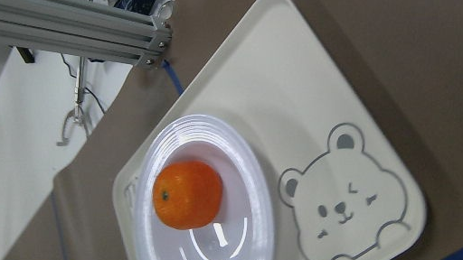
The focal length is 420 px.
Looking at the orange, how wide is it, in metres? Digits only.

0.071

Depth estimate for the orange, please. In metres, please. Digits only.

0.417

